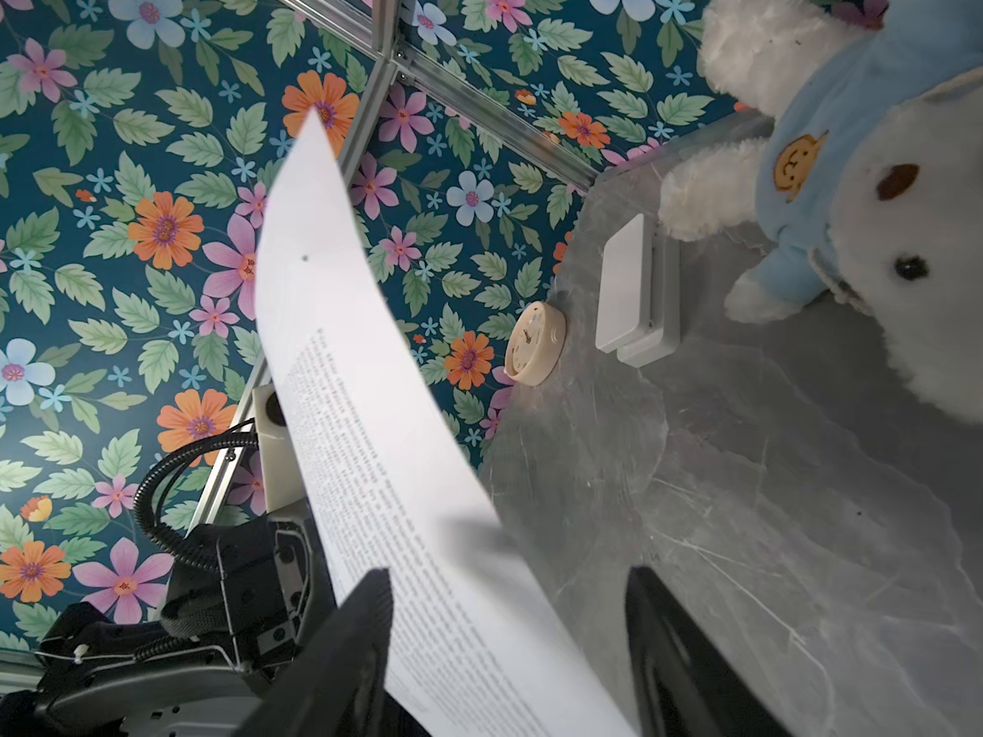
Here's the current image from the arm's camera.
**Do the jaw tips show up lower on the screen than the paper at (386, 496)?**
Yes.

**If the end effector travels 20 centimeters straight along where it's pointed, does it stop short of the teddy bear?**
No

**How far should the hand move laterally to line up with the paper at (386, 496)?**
That's 3.2 centimeters to the left.

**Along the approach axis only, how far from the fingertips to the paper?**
2.8 centimeters from the fingertips.

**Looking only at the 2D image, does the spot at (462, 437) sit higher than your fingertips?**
Yes.

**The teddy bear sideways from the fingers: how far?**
Roughly 17.5 centimeters to the right.

